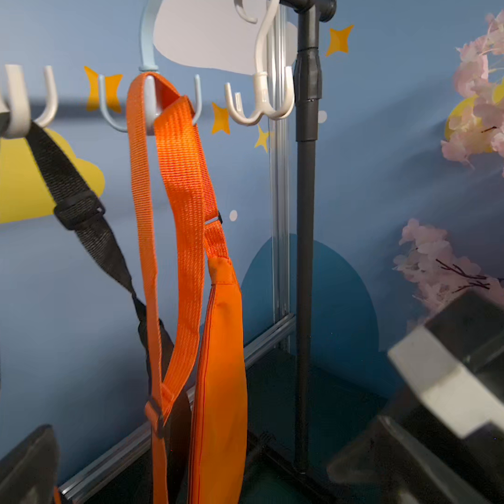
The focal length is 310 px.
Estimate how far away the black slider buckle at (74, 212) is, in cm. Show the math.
Real size ~ 2.7 cm
Endpoints: (59, 220), (99, 200)
Size in the image = sqrt((99 - 59)**2 + (220 - 200)**2) = 45 px
Distance = focal length * real size / size in the image = 310 * 2.7 / 45 = 18.6 cm
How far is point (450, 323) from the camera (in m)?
0.147
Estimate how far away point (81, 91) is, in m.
0.438
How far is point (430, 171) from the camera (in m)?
0.600
